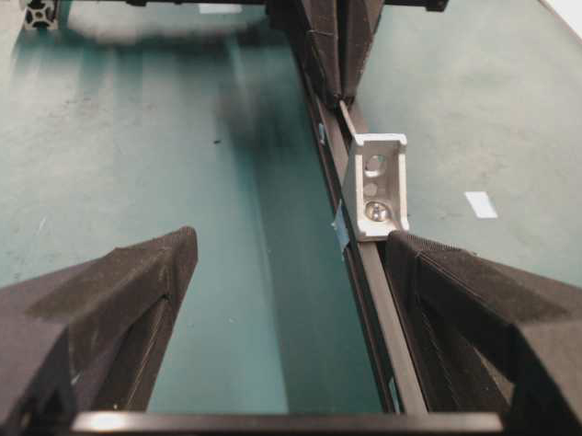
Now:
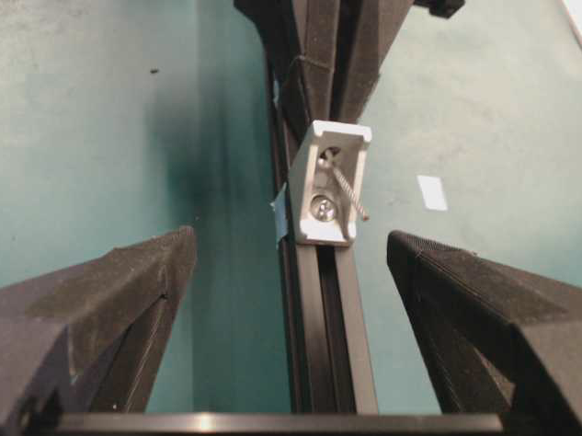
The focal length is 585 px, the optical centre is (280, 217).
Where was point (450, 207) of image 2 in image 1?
[500, 214]
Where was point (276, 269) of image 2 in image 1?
[346, 284]
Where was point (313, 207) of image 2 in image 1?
[368, 211]
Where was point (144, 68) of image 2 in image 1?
[208, 140]
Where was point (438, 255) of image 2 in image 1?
on the gripper
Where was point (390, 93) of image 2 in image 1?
[426, 130]
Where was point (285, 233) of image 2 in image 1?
[347, 240]
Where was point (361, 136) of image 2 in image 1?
[398, 141]
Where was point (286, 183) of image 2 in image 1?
[341, 199]
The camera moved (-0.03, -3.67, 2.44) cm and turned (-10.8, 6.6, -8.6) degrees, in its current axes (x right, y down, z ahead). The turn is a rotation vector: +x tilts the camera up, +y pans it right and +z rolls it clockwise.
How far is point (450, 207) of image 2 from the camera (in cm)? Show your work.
In image 1: (500, 214)
Lens distortion: small
Corrected for the turn = (500, 214) rotated by (10.8, -6.6, 8.6) degrees = (435, 132)
Parallax in y = 132 - 207 = -75 px
Pixels from centre = 132 - 217 = -85 px
Depth = (focal length · move down - pixels from centre · move ahead) / parallax = (585 · (-3.67) - (-85) · 2.44) / (-75) = (-2146.95 - (-207.4)) / (-75) = -1939.55 / (-75) = 25.9 cm
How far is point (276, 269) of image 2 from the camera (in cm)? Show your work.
In image 1: (346, 284)
Lens distortion: small
Corrected for the turn = (346, 284) rotated by (10.8, -6.6, 8.6) degrees = (276, 178)
Parallax in y = 178 - 269 = -91 px
Pixels from centre = 178 - 217 = -39 px
Depth = (focal length · move down - pixels from centre · move ahead) / parallax = (585 · (-3.67) - (-39) · 2.44) / (-91) = (-2146.95 - (-95.16)) / (-91) = -2051.79 / (-91) = 22.5 cm
